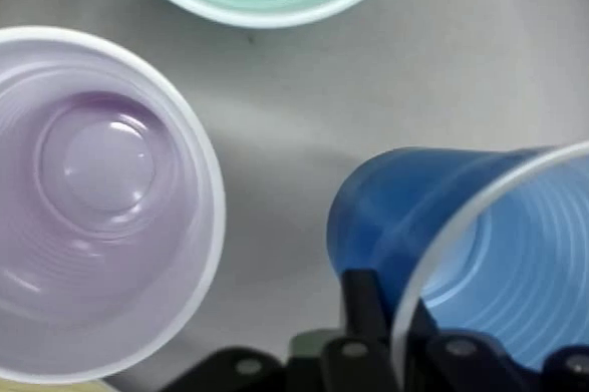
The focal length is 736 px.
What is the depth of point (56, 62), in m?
0.213
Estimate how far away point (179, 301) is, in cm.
19.7
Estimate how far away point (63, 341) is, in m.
0.216
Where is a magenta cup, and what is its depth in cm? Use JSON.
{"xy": [41, 198], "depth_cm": 30.1}
